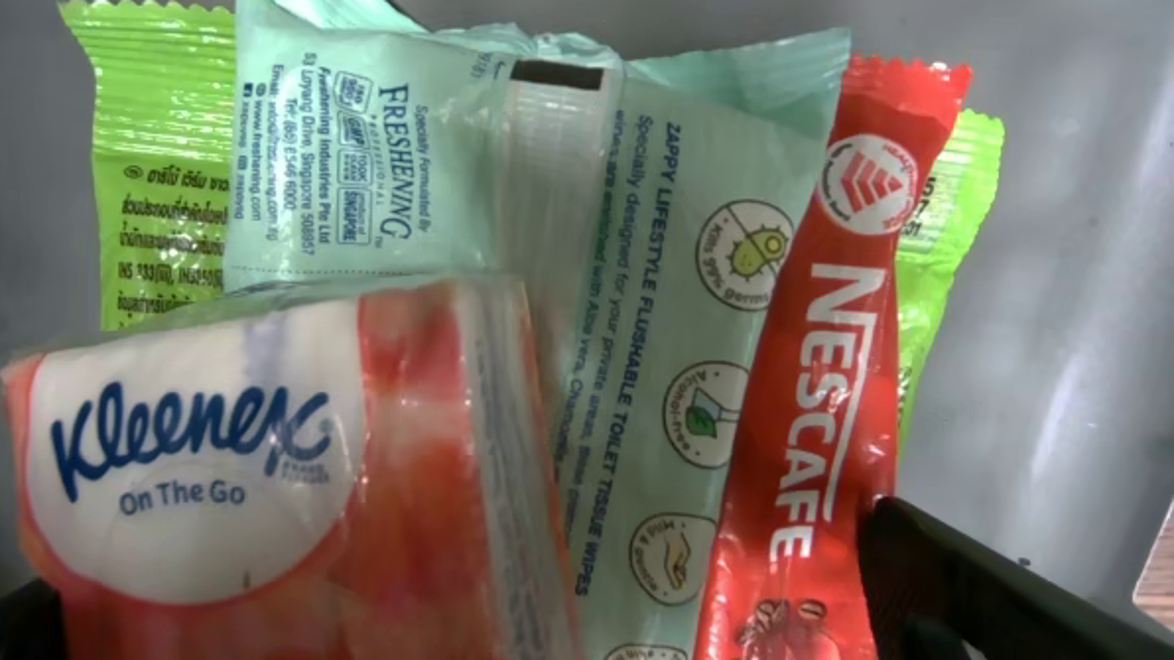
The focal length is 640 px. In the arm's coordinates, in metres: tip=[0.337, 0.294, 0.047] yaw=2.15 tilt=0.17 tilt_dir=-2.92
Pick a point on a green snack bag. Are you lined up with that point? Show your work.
Green snack bag: at (156, 46)
Spot straight below the gripper: (531, 440)
Error right in the picture ≈ -0.058 m
Error up in the picture ≈ 0.069 m
Picture right, in the arm's axes = (cos(yaw), sin(yaw)) = (cos(2.15), sin(2.15)) = (-0.547, 0.837)
Picture up, in the arm's axes = (-sin(yaw), cos(yaw)) = (-0.837, -0.547)
Move = error right × picture right + error up × picture up = -0.058 × (-0.547, 0.837) + 0.069 × (-0.837, -0.547) = (-0.026, -0.086) m
New position = tip + move = (0.337, 0.294) + (-0.026, -0.086) = (0.311, 0.208) m
Distance to move = √((-0.026)² + (-0.086)²) = 0.090 m
Lined up (within 0.02 m)? 0.090 ≥ 0.02, so no
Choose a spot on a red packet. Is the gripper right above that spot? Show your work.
Red packet: at (816, 432)
Spot straight below the gripper: (531, 440)
Error right in the picture ≈ 0.038 m
Error up in the picture ≈ 0.018 m
Picture right, in the arm's axes = (cos(yaw), sin(yaw)) = (cos(2.15), sin(2.15)) = (-0.547, 0.837)
Picture up, in the arm's axes = (-sin(yaw), cos(yaw)) = (-0.837, -0.547)
Move = error right × picture right + error up × picture up = 0.038 × (-0.547, 0.837) + 0.018 × (-0.837, -0.547) = (-0.036, 0.022) m
New position = tip + move = (0.337, 0.294) + (-0.036, 0.022) = (0.301, 0.316) m
Distance to move = √((-0.036)² + 0.022²) = 0.042 m
Lined up (within 0.02 m)? 0.042 ≥ 0.02, so no
